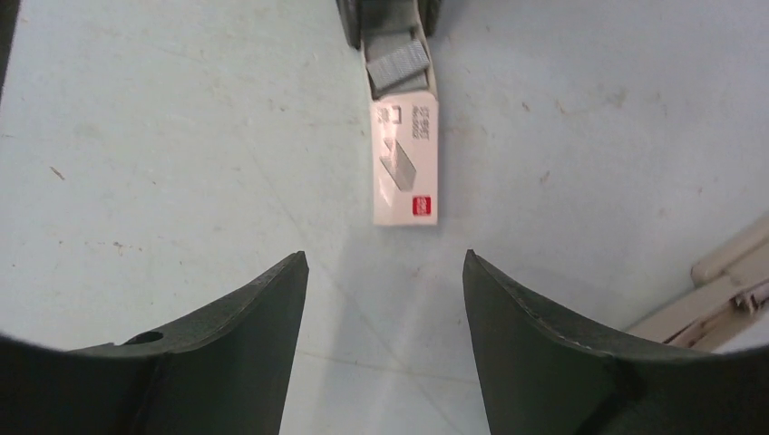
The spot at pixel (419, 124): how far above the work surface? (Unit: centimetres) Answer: about 2 cm
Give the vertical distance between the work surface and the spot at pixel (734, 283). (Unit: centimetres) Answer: about 2 cm
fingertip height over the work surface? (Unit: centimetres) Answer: about 5 cm
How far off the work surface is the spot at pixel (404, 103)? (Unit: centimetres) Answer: about 2 cm
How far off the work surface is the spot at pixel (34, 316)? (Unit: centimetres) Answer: about 0 cm
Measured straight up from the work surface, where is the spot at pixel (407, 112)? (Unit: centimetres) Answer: about 2 cm
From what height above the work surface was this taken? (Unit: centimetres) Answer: about 19 cm
